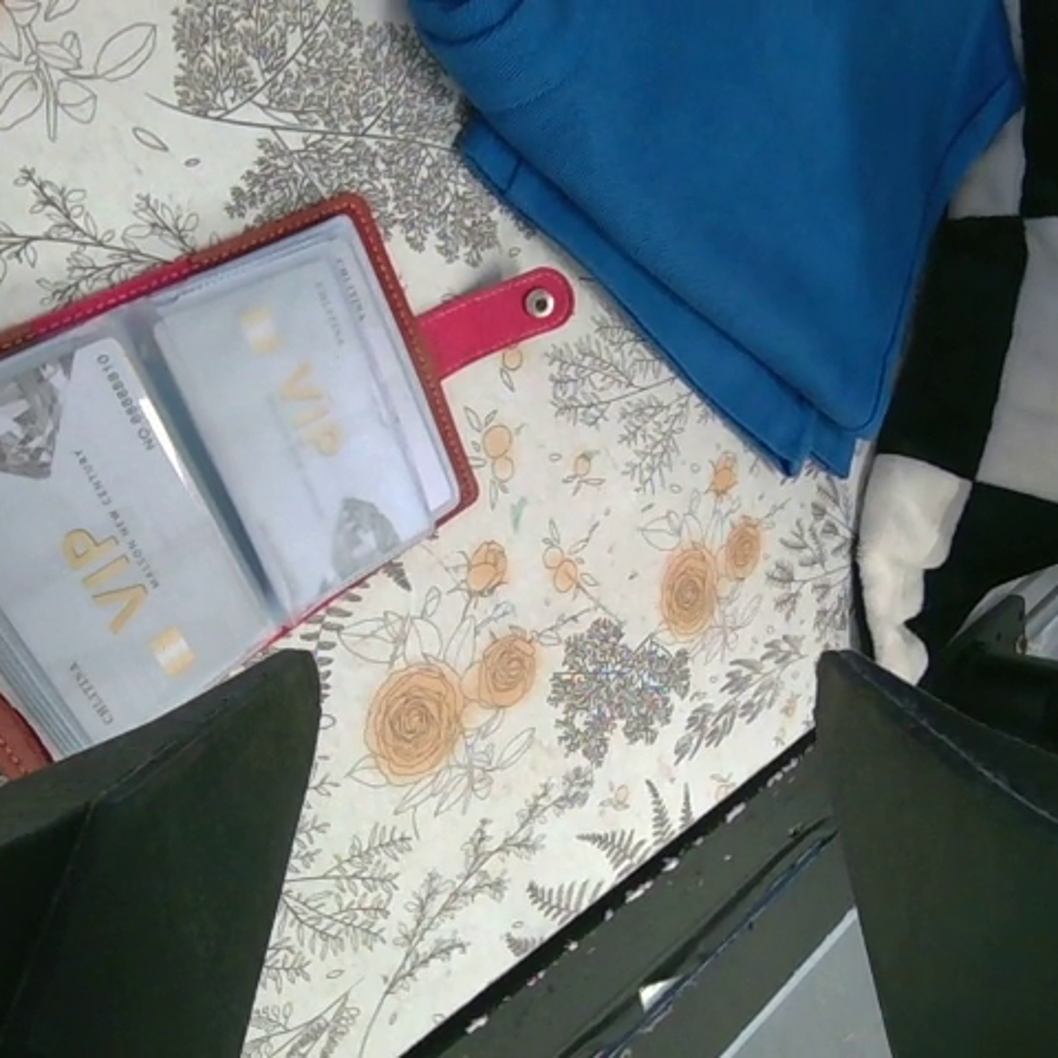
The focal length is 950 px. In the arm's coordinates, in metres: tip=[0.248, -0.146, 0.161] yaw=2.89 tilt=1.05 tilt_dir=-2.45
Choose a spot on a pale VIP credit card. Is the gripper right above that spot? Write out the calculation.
Pale VIP credit card: pixel (45, 468)
Going straight down, the gripper lands at: (198, 574)
Gap right in the picture ≈ -0.036 m
Gap up in the picture ≈ 0.028 m
Picture right, in the arm's axes = (cos(yaw), sin(yaw)) = (cos(2.89), sin(2.89)) = (-0.969, 0.249)
Picture up, in the arm's axes = (-sin(yaw), cos(yaw)) = (-0.249, -0.969)
Move = gap right × picture right + gap up × picture up = -0.036 × (-0.969, 0.249) + 0.028 × (-0.249, -0.969) = (0.028, -0.036) m
Target = tip + move = (0.248, -0.146) + (0.028, -0.036) = (0.276, -0.182) m
Length of the move = √(0.028² + (-0.036)²) = 0.046 m
Lined up (within 0.02 m)? 0.046 ≥ 0.02, so no
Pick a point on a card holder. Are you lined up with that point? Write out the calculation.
Card holder: pixel (413, 347)
Going straight down, the gripper lands at: (198, 574)
Gap right in the picture ≈ 0.072 m
Gap up in the picture ≈ 0.064 m
Picture right, in the arm's axes = (cos(yaw), sin(yaw)) = (cos(2.89), sin(2.89)) = (-0.969, 0.249)
Picture up, in the arm's axes = (-sin(yaw), cos(yaw)) = (-0.249, -0.969)
Move = gap right × picture right + gap up × picture up = 0.072 × (-0.969, 0.249) + 0.064 × (-0.249, -0.969) = (-0.086, -0.044) m
Target = tip + move = (0.248, -0.146) + (-0.086, -0.044) = (0.162, -0.190) m
Length of the move = √((-0.086)² + (-0.044)²) = 0.097 m
Lined up (within 0.02 m)? 0.097 ≥ 0.02, so no
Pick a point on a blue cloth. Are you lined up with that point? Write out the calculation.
Blue cloth: pixel (732, 142)
Going straight down, the gripper lands at: (198, 574)
Gap right in the picture ≈ 0.196 m
Gap up in the picture ≈ 0.148 m
Picture right, in the arm's axes = (cos(yaw), sin(yaw)) = (cos(2.89), sin(2.89)) = (-0.969, 0.249)
Picture up, in the arm's axes = (-sin(yaw), cos(yaw)) = (-0.249, -0.969)
Move = gap right × picture right + gap up × picture up = 0.196 × (-0.969, 0.249) + 0.148 × (-0.249, -0.969) = (-0.227, -0.095) m
Target = tip + move = (0.248, -0.146) + (-0.227, -0.095) = (0.021, -0.241) m
Length of the move = √((-0.227)² + (-0.095)²) = 0.246 m
Lined up (within 0.02 m)? 0.246 ≥ 0.02, so no
